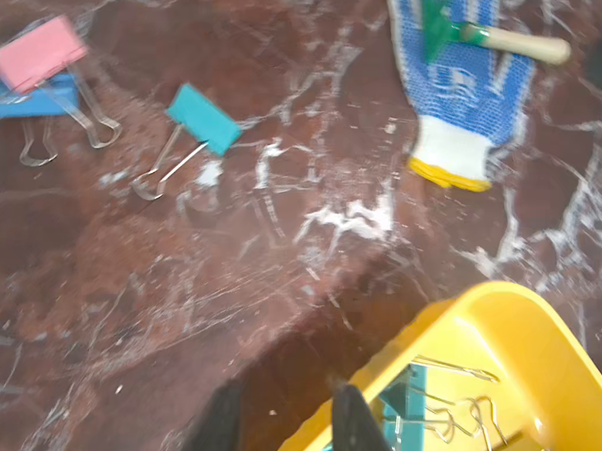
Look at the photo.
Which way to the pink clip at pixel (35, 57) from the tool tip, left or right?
Left.
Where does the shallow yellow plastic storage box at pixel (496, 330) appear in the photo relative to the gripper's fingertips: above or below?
Above.
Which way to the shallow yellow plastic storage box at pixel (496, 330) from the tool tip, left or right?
Right.
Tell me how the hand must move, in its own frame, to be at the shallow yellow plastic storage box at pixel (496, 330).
Right: 15.8 cm / down: 13.7 cm / forward: 15.4 cm.
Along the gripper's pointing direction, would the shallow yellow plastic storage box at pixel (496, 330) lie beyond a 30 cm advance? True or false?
False.
